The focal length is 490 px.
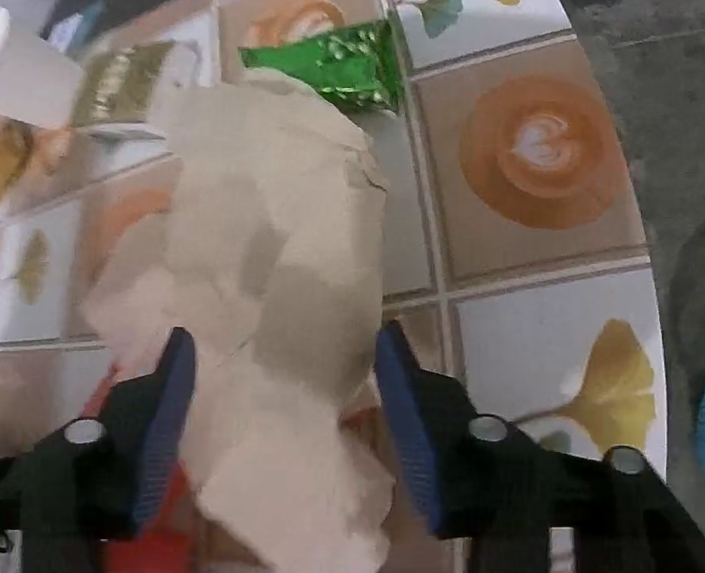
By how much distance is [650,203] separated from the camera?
1.908 feet

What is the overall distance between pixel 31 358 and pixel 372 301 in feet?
0.714

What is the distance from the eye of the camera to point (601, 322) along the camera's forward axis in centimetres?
14.9

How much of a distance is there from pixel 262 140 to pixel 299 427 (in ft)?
0.322

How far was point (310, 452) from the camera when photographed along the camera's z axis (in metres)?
0.136

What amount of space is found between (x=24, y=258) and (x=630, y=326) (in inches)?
13.05

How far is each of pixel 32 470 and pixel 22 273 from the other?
260mm

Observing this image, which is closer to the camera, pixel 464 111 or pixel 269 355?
pixel 269 355

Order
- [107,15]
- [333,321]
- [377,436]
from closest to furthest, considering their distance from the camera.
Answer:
[333,321] < [377,436] < [107,15]

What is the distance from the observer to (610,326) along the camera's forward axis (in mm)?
149

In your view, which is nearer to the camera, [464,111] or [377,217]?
[377,217]

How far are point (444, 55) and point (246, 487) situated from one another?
18.5 centimetres

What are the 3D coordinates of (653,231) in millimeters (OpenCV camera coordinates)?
(415, -59, 572)

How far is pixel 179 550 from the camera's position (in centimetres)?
15.2

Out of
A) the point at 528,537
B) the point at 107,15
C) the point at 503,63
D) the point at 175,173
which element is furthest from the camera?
the point at 107,15

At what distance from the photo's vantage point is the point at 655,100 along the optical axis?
0.606 metres

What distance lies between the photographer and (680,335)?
1.727 feet

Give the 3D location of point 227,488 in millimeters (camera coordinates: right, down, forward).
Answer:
(-36, 62, 136)

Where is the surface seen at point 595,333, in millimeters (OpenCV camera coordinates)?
(82, 18, 149)

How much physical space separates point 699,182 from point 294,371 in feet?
2.249

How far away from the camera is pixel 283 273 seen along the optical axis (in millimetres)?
143

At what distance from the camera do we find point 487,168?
0.573ft

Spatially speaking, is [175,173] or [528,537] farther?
[175,173]
